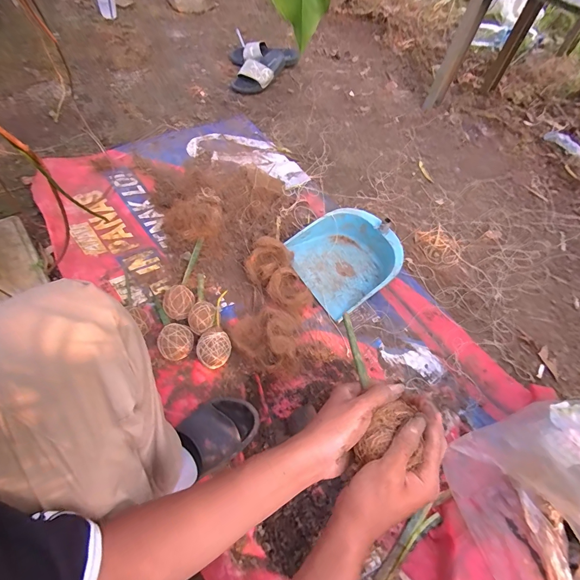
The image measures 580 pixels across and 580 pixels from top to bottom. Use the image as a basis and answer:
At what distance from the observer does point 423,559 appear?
57.2 centimetres

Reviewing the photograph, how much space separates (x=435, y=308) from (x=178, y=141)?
93.8cm

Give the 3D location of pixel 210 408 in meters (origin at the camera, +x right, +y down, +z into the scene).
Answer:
(-0.148, 0.220, 0.624)

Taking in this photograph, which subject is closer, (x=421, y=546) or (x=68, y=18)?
(x=421, y=546)

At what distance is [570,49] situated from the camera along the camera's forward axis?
166.6 centimetres

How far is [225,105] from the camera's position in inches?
50.69

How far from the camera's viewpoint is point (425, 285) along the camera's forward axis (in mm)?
889

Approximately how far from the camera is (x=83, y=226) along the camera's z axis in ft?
2.828

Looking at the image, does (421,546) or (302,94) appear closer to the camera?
(421,546)

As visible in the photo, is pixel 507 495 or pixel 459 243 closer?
pixel 507 495

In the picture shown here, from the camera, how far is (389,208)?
3.373 ft

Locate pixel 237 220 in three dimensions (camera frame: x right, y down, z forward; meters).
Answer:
(-0.135, -0.178, 0.865)

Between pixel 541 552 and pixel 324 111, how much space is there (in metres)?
1.384

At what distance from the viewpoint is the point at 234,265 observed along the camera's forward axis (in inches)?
33.88

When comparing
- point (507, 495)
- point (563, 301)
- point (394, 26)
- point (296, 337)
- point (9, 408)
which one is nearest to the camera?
point (9, 408)

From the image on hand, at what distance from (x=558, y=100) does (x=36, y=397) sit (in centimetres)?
206.1

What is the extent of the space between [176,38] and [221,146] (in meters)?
0.890

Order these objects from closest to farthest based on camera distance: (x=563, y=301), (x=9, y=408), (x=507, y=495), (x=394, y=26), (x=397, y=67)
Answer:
(x=9, y=408), (x=507, y=495), (x=563, y=301), (x=397, y=67), (x=394, y=26)

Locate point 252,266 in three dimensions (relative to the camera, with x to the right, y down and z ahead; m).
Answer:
(-0.089, -0.057, 0.809)

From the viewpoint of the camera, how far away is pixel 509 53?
134.8 centimetres

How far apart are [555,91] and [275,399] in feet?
6.024

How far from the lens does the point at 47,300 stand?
0.892ft

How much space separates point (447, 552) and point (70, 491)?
563 millimetres
